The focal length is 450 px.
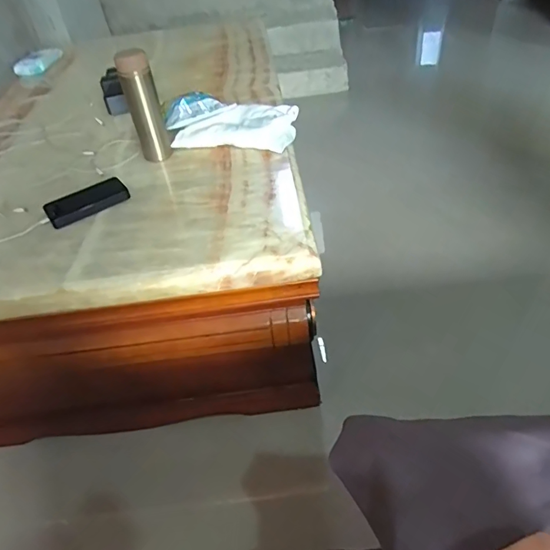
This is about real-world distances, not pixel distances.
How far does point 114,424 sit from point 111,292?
0.505 meters

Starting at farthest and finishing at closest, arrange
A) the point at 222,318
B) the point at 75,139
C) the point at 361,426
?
1. the point at 75,139
2. the point at 222,318
3. the point at 361,426

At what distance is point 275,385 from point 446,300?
2.458ft

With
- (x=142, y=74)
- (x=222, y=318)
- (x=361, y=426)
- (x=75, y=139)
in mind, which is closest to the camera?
(x=361, y=426)

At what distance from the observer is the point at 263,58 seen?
1561mm

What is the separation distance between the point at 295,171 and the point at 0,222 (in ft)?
2.023

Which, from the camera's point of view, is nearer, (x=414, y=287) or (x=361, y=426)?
(x=361, y=426)

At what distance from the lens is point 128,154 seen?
1.140 meters

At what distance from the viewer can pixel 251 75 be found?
1.436m

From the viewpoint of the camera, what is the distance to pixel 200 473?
3.516 feet

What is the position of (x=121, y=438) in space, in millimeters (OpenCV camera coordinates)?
(-380, 405, 1112)

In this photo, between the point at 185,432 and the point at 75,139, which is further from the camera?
the point at 75,139

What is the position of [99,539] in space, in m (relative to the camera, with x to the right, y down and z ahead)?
(-0.390, 0.589, 1.003)

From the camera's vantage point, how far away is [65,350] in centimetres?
88.7

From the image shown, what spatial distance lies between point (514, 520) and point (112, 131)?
1322 millimetres

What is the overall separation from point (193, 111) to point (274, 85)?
353mm

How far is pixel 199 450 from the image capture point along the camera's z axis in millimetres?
1094

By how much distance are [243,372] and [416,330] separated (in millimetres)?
718

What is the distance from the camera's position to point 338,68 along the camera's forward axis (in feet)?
8.694

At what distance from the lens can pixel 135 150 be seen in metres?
1.155

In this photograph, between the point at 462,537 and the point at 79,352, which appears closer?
the point at 462,537

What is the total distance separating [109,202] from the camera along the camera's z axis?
3.056ft

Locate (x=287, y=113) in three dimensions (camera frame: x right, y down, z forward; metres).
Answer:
(0.030, -0.396, 1.103)
